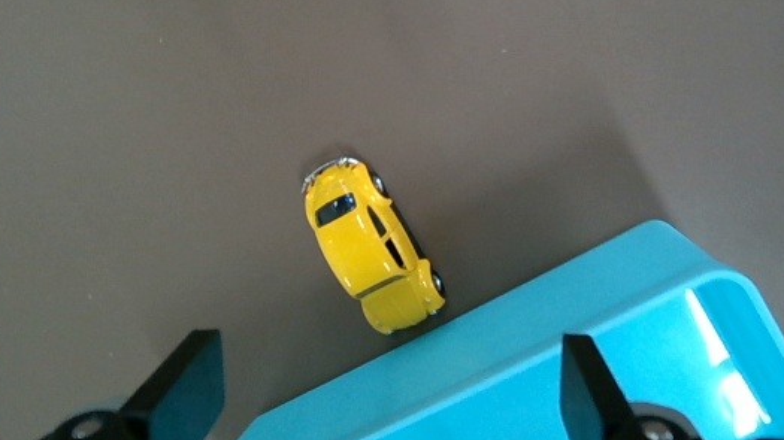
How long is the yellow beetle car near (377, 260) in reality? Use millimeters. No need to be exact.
109 millimetres end to end.
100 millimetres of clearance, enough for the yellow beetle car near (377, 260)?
yes
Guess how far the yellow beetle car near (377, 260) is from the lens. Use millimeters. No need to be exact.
I'd say 319 millimetres.
